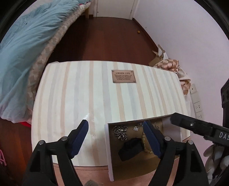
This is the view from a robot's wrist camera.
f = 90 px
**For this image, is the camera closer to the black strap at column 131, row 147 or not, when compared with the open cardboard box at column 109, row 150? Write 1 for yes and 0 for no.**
0

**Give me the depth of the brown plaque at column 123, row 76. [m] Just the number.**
0.272

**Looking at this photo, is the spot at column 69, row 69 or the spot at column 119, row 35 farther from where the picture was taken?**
spot at column 119, row 35

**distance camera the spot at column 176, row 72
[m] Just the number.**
0.594

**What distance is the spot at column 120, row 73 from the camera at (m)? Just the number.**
0.274

